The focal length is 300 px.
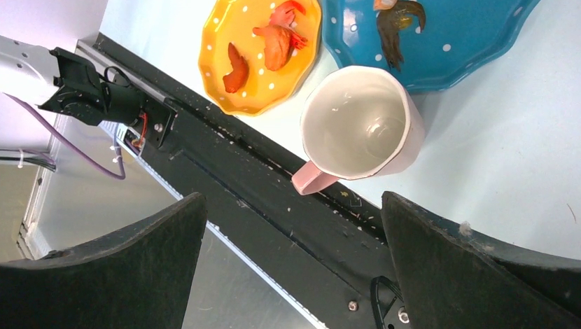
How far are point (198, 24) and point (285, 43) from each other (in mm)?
211

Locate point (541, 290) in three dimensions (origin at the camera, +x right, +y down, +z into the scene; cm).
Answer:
(4.6, 2.3, 5.3)

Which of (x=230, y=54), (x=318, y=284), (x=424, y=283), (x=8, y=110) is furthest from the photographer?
(x=8, y=110)

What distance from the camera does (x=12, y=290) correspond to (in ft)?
0.16

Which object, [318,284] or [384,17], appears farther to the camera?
[318,284]

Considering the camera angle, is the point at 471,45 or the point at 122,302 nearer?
the point at 122,302

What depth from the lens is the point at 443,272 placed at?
88mm

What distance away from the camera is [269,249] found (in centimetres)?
38.1

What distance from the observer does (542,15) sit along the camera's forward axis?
24.7cm

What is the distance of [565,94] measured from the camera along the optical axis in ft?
0.78

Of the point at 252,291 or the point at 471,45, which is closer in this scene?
the point at 471,45

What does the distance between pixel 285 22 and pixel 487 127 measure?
254 mm

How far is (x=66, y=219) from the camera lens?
68.1 centimetres

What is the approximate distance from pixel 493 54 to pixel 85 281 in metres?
0.30

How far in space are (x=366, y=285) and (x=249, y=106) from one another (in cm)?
25.8

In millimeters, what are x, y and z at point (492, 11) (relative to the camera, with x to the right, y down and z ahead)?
(177, -134, 259)

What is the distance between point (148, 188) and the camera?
0.53 meters

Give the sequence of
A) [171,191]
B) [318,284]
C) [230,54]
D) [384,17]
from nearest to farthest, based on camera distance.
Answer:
[384,17]
[318,284]
[230,54]
[171,191]

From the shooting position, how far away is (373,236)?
1.038 ft

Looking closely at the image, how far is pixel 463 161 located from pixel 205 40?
1.218 ft

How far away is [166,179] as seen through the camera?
49.4 centimetres

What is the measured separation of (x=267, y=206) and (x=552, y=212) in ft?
0.93

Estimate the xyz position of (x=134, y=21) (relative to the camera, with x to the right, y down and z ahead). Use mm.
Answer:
(-303, -277, 581)
